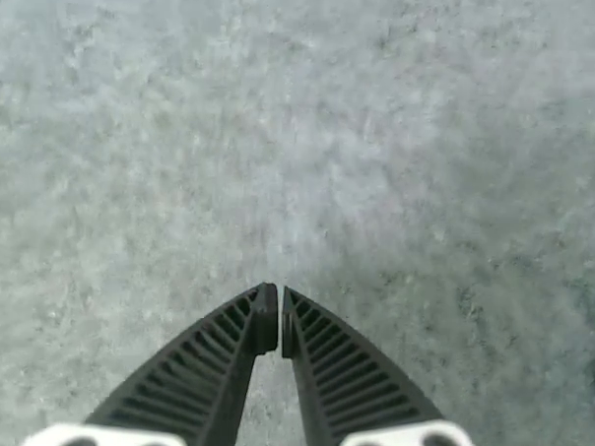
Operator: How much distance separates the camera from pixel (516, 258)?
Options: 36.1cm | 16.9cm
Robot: 16.9cm
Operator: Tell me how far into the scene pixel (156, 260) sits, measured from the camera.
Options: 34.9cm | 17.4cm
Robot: 17.4cm
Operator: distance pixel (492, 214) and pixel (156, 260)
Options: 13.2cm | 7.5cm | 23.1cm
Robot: 13.2cm
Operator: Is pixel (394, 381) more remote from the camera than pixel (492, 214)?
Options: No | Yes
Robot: No
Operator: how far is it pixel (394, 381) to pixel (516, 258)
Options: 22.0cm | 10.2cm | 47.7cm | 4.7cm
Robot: 10.2cm
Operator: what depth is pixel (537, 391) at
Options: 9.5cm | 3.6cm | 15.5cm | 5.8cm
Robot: 15.5cm
